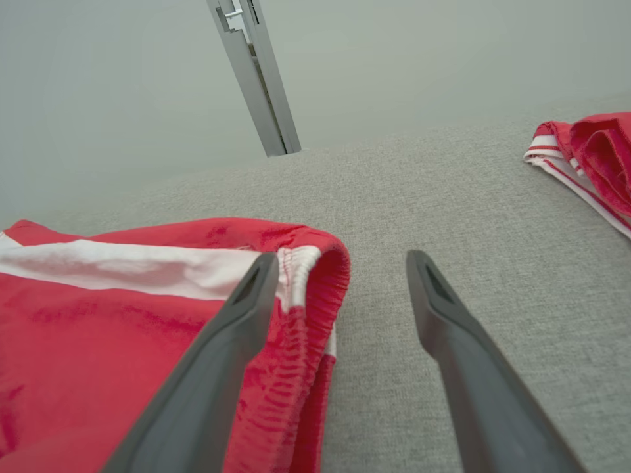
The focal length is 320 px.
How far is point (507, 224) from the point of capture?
18.7 cm

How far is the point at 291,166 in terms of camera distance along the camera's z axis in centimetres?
32.4

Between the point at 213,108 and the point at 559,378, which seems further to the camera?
the point at 213,108

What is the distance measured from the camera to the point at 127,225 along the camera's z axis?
0.298 m

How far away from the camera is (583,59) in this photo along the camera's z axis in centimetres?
51.3

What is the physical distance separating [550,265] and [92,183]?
88.3 cm

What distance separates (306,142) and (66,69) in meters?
0.462

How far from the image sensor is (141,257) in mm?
174

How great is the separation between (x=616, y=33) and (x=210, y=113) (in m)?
0.716

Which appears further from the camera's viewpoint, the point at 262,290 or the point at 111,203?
the point at 111,203

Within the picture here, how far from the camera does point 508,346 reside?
0.134 metres

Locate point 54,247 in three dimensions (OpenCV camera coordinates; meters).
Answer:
(-0.164, 0.007, 0.207)

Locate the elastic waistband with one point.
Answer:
[304, 289]

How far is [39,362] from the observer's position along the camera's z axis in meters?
0.174

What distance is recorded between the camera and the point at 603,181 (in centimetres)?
17.4

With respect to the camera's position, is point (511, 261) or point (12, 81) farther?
point (12, 81)

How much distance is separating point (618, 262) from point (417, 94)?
1.666 feet

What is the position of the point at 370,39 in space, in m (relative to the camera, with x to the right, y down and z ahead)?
(0.091, -0.326, 0.529)
